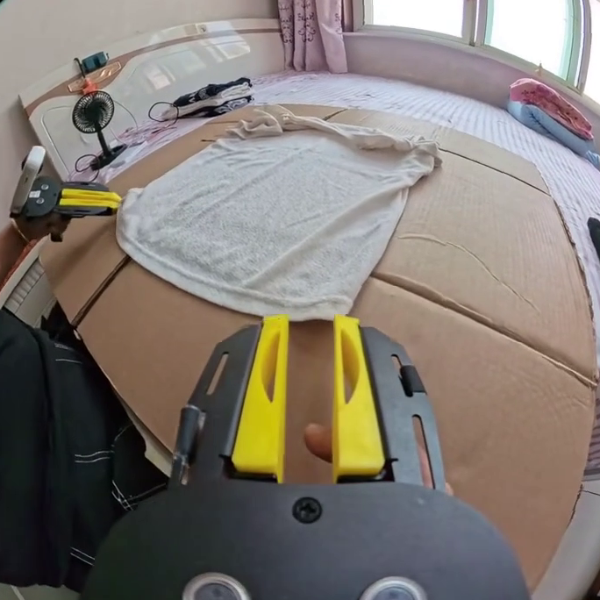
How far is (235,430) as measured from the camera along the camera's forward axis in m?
0.065

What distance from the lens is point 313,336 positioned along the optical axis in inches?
9.19

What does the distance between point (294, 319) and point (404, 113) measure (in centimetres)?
103.6

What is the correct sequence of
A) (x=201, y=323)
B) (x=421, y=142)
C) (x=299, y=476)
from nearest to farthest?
(x=299, y=476) → (x=201, y=323) → (x=421, y=142)

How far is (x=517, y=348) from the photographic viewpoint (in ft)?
0.641

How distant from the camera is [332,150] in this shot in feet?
1.558

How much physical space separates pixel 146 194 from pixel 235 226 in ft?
0.970

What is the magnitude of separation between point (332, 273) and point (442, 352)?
0.469ft

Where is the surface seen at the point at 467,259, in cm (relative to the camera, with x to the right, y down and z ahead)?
(21.3, -5.6, 27.1)

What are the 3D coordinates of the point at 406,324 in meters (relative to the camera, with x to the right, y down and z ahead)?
(0.106, 0.023, 0.230)

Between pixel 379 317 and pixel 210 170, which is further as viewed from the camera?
pixel 210 170

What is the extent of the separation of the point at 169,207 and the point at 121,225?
0.364 ft

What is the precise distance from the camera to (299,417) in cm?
19.1

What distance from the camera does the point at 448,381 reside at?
0.627 feet

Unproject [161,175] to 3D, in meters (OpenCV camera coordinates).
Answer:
(-0.345, -0.316, 0.524)

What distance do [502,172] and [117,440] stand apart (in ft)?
2.888

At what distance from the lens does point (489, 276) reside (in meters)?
0.252

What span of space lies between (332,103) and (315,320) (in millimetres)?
1121

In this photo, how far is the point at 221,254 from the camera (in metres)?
0.309

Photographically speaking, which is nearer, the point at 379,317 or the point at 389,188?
the point at 379,317

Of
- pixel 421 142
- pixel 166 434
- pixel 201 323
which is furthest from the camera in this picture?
pixel 421 142

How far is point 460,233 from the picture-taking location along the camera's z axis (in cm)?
30.1

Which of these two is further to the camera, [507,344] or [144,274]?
[144,274]
